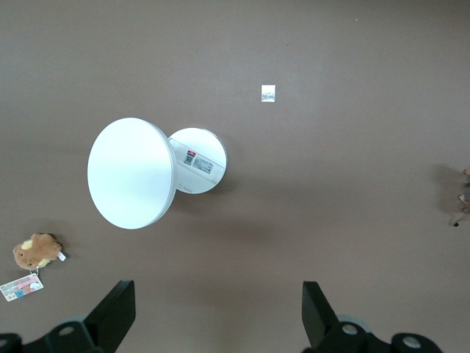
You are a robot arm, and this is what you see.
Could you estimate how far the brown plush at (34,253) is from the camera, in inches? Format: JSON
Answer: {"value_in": 21.6}
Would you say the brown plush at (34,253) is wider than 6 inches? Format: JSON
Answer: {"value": false}
